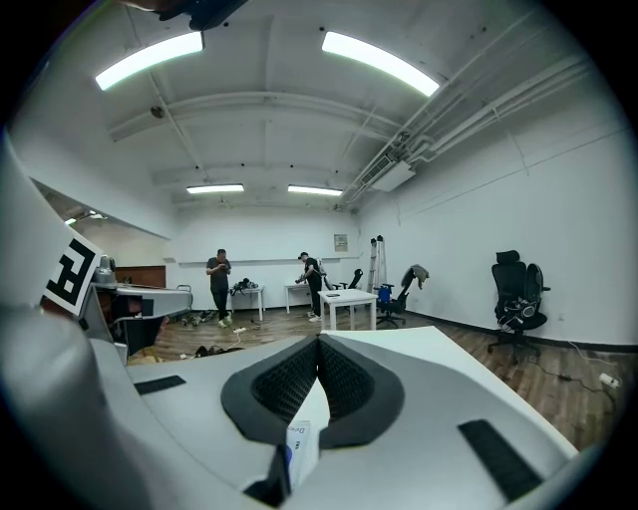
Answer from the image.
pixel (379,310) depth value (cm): 343
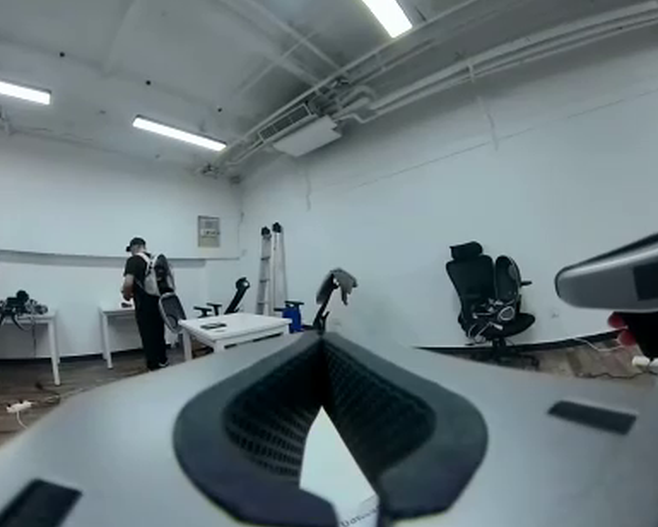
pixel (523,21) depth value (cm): 164
